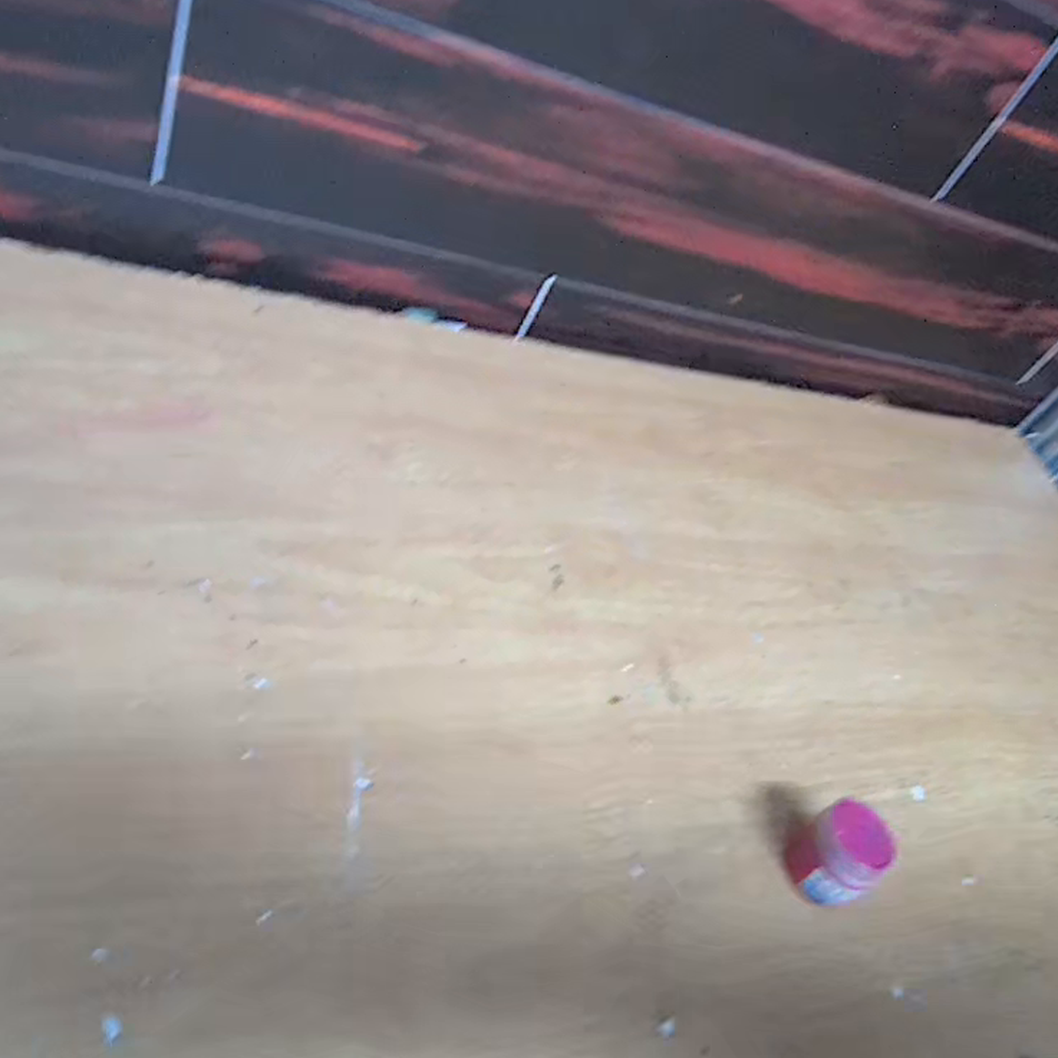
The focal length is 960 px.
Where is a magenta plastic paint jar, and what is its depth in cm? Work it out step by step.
Pixel: (840, 854)
Opposite edges: (796, 884), (886, 825)
Size in pixels = √((886 − 796)² + (884 − 825)²) = 108 px
Actual size ≈ 4.4 cm
Distance = focal length × actual size / size in pixels = 960 × 4.4 / 108 = 39.1 cm
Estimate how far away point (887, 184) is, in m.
0.583
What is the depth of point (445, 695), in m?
0.399
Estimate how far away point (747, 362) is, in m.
0.673
